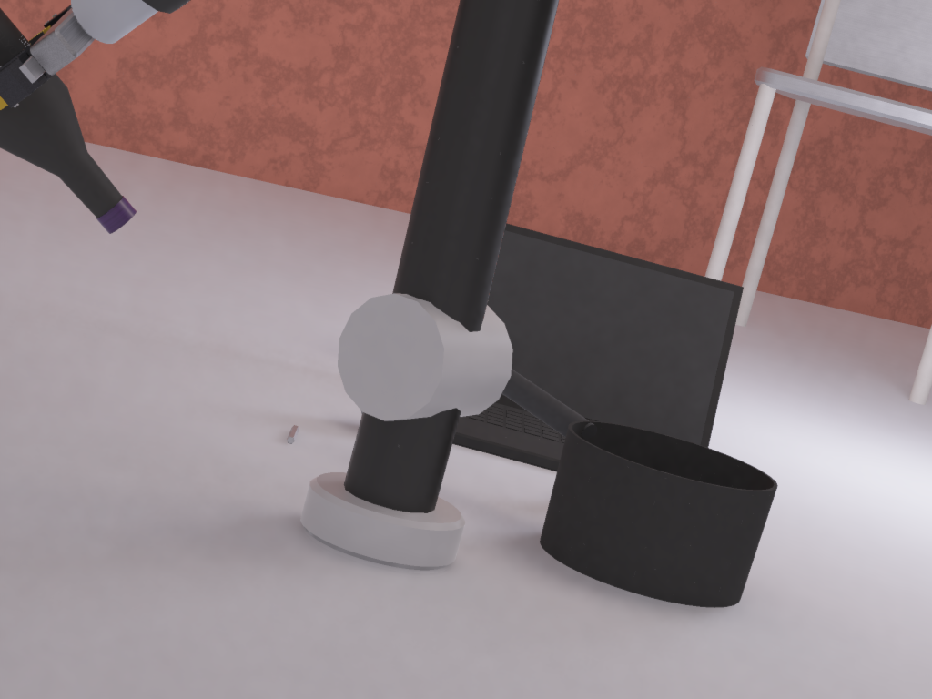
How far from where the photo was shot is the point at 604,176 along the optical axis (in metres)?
4.222

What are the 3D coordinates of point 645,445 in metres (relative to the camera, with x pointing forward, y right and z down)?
(1.583, 0.149, 0.080)

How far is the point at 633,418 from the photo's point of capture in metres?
2.016

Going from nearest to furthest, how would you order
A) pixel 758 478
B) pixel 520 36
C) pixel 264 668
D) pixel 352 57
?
1. pixel 264 668
2. pixel 520 36
3. pixel 758 478
4. pixel 352 57

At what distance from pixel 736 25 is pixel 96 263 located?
232.0 centimetres

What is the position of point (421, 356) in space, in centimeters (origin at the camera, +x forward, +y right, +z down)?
(130.7, -3.0, 0.5)

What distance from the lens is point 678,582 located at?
1434 millimetres

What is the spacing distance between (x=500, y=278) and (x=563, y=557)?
0.629 m

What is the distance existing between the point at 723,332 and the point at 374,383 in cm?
80.2

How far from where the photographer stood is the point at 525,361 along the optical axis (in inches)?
79.66

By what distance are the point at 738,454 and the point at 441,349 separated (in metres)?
0.933

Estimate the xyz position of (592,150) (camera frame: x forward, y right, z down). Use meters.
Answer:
(4.193, 0.276, -0.436)

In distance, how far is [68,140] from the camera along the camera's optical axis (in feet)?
5.158

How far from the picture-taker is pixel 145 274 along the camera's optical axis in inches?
90.90

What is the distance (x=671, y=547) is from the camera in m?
1.428

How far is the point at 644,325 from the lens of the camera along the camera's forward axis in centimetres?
204.6

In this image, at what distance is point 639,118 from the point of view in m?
4.223

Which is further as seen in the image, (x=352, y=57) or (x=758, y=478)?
(x=352, y=57)

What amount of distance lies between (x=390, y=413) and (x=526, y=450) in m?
0.498

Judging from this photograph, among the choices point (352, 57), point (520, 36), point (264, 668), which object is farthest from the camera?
point (352, 57)

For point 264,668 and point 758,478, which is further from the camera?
point 758,478

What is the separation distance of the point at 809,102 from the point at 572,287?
5.048 feet
